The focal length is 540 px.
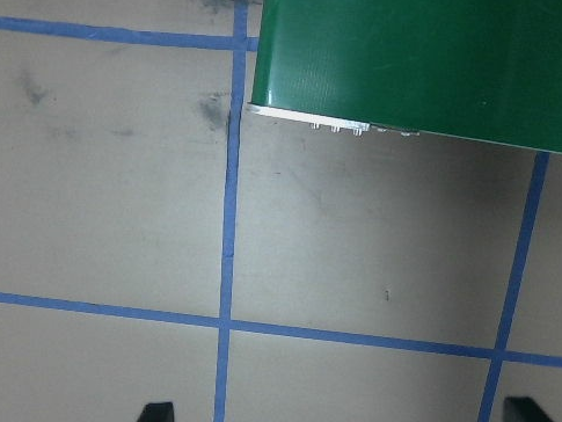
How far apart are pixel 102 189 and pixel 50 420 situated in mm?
237

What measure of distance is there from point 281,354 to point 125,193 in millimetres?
190

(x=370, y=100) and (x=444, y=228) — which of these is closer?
(x=370, y=100)

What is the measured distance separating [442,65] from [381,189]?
0.399 feet

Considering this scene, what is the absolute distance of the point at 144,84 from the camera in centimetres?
41.7

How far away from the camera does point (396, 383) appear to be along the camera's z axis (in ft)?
1.522

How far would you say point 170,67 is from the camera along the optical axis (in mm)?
411

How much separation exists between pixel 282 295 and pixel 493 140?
8.36 inches

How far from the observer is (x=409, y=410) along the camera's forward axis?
470mm

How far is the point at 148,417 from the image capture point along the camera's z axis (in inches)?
5.34

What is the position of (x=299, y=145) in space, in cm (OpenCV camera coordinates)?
(1.4, -5.1, 41.7)

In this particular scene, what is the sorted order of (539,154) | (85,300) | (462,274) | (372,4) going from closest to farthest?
1. (372,4)
2. (539,154)
3. (462,274)
4. (85,300)

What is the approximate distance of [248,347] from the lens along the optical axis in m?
0.468

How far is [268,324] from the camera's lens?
0.461m

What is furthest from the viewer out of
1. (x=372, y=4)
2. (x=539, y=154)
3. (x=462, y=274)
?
(x=462, y=274)

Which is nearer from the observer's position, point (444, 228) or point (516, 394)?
point (444, 228)

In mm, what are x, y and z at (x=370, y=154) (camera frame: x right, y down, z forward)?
(69, -43, 414)

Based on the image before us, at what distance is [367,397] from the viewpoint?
18.50 inches

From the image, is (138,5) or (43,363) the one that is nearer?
(138,5)

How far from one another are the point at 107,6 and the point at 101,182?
0.136m

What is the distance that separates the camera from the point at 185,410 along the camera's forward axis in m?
0.492

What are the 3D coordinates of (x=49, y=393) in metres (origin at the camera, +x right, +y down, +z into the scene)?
(-0.215, 0.170, 0.501)

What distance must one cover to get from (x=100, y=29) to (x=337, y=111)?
0.661 ft
